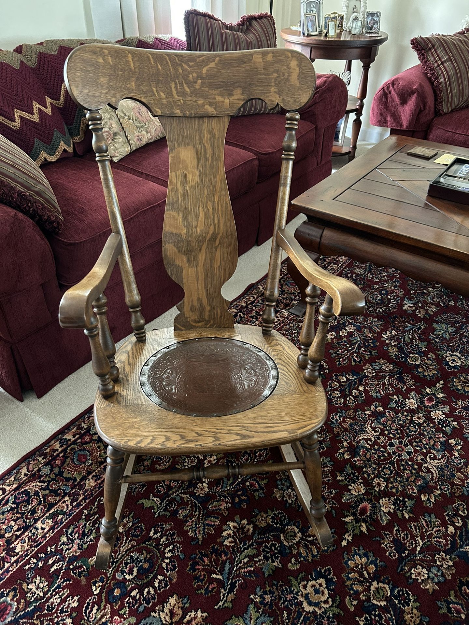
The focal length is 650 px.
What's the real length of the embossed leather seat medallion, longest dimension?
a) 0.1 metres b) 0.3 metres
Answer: b) 0.3 metres
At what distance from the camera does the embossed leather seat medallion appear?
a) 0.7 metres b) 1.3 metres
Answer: b) 1.3 metres
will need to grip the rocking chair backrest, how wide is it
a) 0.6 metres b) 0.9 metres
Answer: a) 0.6 metres
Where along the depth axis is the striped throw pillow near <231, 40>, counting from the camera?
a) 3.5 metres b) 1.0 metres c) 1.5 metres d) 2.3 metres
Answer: d) 2.3 metres
